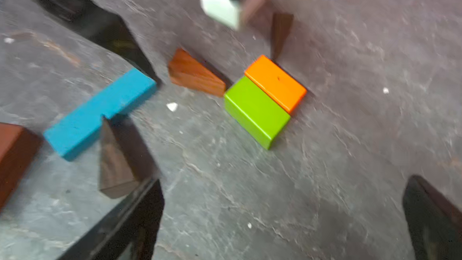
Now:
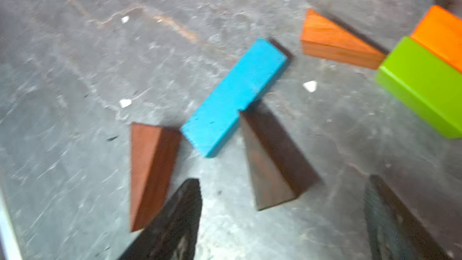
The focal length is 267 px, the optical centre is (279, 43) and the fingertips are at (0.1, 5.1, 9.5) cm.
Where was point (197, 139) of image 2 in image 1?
[57, 141]
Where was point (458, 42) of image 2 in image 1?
[271, 78]
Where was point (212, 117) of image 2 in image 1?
[77, 123]
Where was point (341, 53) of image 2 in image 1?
[199, 81]
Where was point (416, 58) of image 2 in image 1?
[246, 87]
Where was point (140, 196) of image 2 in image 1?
out of view
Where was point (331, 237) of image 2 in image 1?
[163, 221]
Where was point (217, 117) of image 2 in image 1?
[81, 124]
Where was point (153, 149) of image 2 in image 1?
[7, 145]
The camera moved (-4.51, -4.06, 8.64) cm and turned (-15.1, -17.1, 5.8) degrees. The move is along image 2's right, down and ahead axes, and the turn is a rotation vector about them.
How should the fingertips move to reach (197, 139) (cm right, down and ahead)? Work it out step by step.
In image 1: (57, 141)
Lens distortion: small
With the camera's turn undone = (57, 141) rotated by (15.1, 17.1, -5.8) degrees = (181, 71)
Parallax in y = 71 - 139 = -68 px
Pixels from centre = 71 - 43 = 28 px
Depth = (focal length * move down - pixels from centre * move ahead) / parallax = (267 * (-4.06) - 28 * 8.64) / (-68) = (-1084.02 - 241.92) / (-68) = -1325.94 / (-68) = 19.5 cm
Right of the camera: about -6.0 cm
Down from the camera: about 6.5 cm
From the fingertips = (right, down, depth) - fingertips = (-6.0, 6.5, 19.5) - (0.1, 5.1, 9.5) = (-6.1, 1.4, 10.0) cm
Between the fingers? no
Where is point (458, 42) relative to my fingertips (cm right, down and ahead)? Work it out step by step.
In image 1: (271, 78)
Lens distortion: small
With the camera's turn undone = (271, 78) rotated by (15.1, 17.1, -5.8) degrees = (353, 3)
Parallax in x = 353 - 458 = -105 px
Pixels from centre = 353 - 279 = 74 px
Depth = (focal length * move right - pixels from centre * move ahead) / parallax = (267 * (-4.51) - 74 * 8.64) / (-105) = (-1204.17 - 639.36) / (-105) = -1843.53 / (-105) = 17.6 cm
Right of the camera = (x - centre x) * depth / focal length = (458 - 279) * 17.6 / 267 = 11.8 cm
Down from the camera = (y - centre y) * depth / focal length = (42 - 43) * 17.6 / 267 = -0.1 cm
From the fingertips = (right, down, depth) - fingertips = (11.8, -0.1, 17.6) - (0.1, 5.1, 9.5) = (11.7, -5.2, 8.1) cm
Between the fingers? no
